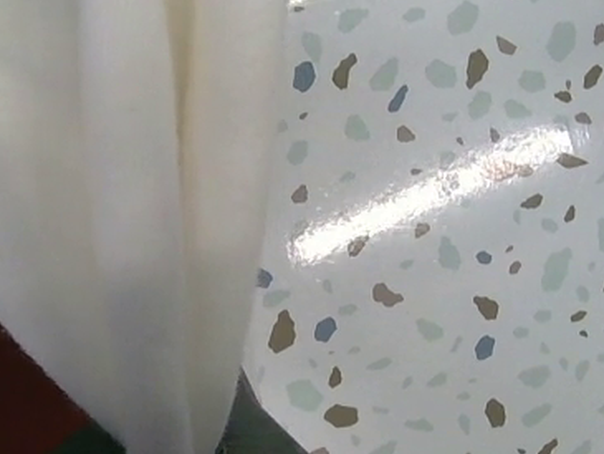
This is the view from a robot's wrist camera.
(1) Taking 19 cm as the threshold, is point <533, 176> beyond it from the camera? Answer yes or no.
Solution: yes
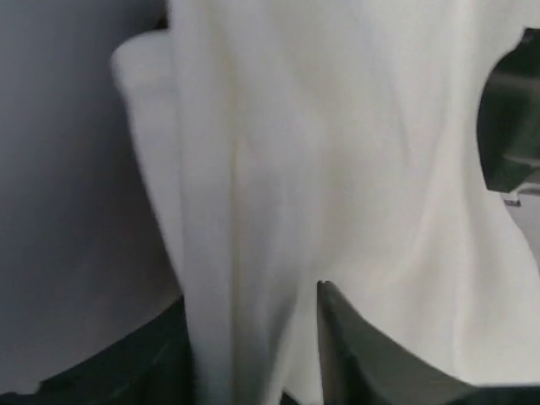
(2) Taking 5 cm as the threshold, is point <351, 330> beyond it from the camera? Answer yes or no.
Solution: yes
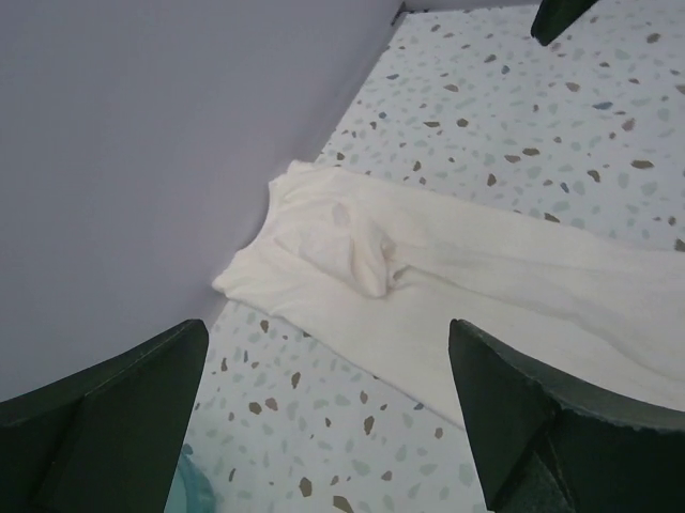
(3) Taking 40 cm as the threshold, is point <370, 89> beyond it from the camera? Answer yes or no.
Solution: yes
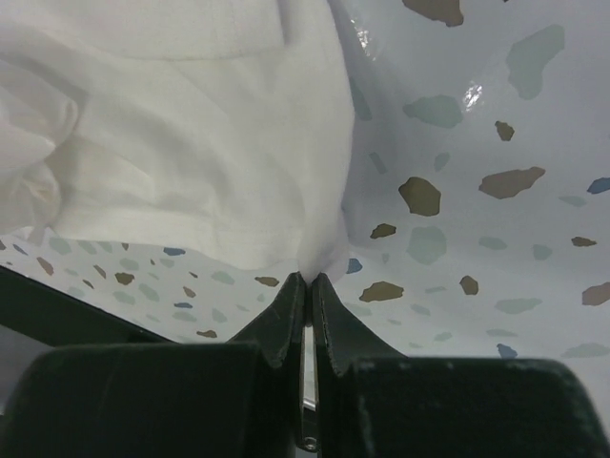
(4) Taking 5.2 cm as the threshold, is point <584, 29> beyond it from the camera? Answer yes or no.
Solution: yes
